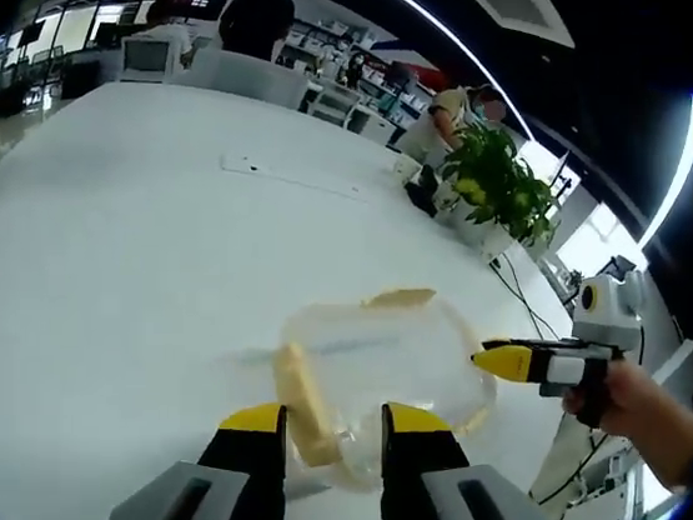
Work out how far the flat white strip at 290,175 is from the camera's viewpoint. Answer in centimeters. Depth: 42.1 centimeters.
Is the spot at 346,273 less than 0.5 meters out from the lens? Yes.
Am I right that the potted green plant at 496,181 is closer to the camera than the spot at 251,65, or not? Yes.
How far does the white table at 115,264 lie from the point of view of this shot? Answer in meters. Approximately 0.160 meters.
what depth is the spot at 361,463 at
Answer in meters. Approximately 0.156 meters.
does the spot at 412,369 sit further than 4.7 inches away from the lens Yes.
